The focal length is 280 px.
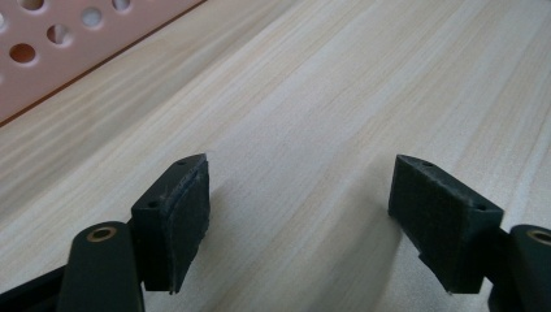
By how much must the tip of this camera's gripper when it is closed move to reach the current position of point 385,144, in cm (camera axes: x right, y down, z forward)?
(3.8, -1.2, 0.7)

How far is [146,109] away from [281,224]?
0.080m

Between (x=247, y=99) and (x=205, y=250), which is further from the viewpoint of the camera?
(x=247, y=99)

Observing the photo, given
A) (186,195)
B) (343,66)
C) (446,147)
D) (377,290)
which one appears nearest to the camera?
(186,195)

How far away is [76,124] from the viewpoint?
124 mm

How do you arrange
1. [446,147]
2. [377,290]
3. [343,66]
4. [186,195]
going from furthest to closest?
1. [343,66]
2. [446,147]
3. [377,290]
4. [186,195]

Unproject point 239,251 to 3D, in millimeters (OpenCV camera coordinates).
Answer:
(-13, 34, 100)

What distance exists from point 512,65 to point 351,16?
8.6 centimetres

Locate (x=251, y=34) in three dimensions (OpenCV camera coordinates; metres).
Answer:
(-0.013, -0.066, 0.152)

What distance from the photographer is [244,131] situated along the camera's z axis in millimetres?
123

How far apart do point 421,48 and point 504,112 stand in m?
0.050

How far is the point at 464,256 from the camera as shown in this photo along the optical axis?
6.4 cm

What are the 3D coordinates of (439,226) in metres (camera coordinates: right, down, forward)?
(0.041, 0.018, 0.071)

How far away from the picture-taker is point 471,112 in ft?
0.423

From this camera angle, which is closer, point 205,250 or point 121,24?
point 205,250

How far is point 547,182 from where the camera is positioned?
4.44 inches

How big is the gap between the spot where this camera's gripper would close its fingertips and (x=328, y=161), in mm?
14

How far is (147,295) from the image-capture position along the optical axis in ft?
0.272

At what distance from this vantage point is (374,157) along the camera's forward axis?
0.118 meters

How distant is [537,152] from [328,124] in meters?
0.089

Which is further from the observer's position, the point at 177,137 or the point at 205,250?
the point at 177,137

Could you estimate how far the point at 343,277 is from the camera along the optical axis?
0.316 feet

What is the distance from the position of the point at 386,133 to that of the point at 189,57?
103 millimetres

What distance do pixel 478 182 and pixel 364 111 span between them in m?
0.054

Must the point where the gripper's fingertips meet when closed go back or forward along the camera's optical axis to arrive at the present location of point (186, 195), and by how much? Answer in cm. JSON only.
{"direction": "back", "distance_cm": 4.1}

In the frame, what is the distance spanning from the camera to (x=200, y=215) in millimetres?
83

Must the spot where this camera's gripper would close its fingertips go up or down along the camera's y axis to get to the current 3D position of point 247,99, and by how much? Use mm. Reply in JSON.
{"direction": "up", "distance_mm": 34}
